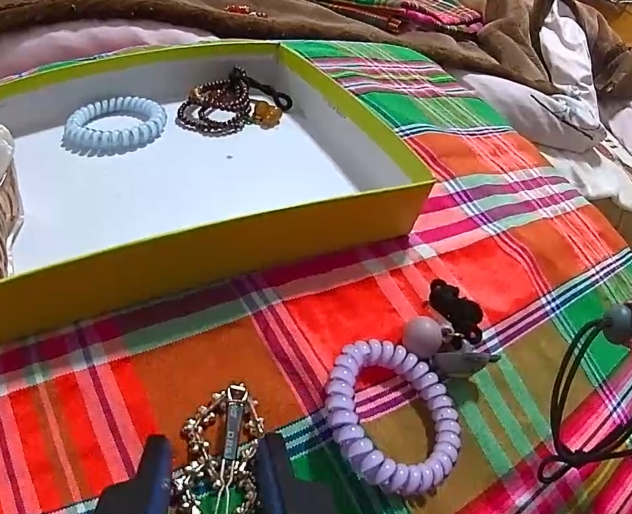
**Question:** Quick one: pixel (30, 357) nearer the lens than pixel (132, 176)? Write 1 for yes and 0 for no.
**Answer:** 1

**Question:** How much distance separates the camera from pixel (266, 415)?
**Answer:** In camera coordinates, pixel (266, 415) has a depth of 13.0 centimeters.

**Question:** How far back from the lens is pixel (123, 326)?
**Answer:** The camera is separated from pixel (123, 326) by 13.7 centimeters.

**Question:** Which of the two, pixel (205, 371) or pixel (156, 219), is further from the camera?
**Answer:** Between pixel (156, 219) and pixel (205, 371), the one that lies farther from the camera is pixel (156, 219).

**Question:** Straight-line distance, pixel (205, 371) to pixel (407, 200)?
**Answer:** Straight-line distance, pixel (205, 371) to pixel (407, 200): 10.6 centimeters.

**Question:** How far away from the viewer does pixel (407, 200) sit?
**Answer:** The estimated depth of pixel (407, 200) from the camera is 18.1 centimeters.

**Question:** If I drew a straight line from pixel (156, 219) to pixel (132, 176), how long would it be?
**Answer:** From pixel (156, 219) to pixel (132, 176) it is 3.3 centimeters.

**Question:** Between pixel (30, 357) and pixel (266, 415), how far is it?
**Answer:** The estimated distance from pixel (30, 357) to pixel (266, 415) is 8.1 centimeters.

